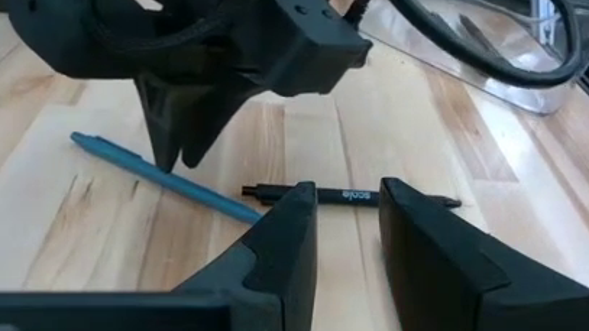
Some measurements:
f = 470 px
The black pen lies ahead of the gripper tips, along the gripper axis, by 17 cm.
